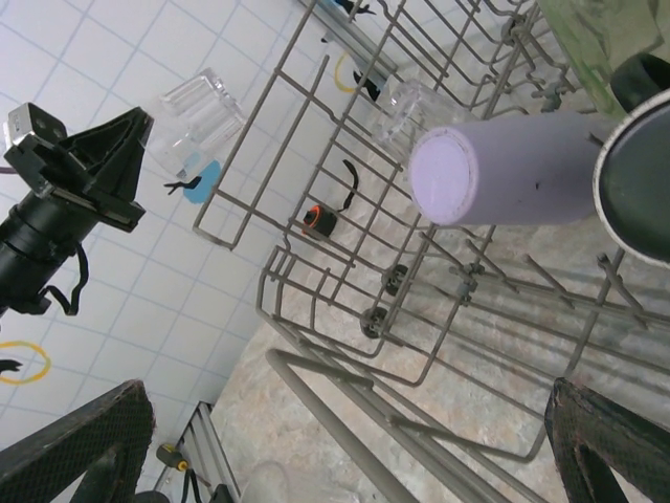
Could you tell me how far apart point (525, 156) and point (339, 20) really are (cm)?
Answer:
About 62.5 cm apart.
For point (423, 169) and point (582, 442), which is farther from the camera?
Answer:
Point (423, 169) is further away.
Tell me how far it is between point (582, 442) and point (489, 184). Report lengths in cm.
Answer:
roughly 17.8 cm
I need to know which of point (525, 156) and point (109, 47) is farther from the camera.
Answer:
My answer is point (109, 47).
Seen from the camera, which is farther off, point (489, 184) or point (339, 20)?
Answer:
Point (339, 20) is further.
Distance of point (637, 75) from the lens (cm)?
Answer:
Roughly 20.3 cm.
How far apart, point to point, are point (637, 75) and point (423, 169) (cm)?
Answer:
Roughly 11.8 cm.
